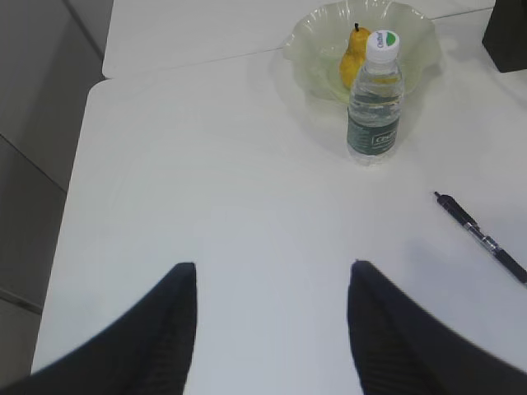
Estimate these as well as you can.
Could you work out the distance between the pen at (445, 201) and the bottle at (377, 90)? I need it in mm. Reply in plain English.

Estimated: 160 mm.

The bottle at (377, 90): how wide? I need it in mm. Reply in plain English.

Around 56 mm, I'd say.

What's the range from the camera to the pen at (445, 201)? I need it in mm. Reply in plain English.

It's 479 mm away.

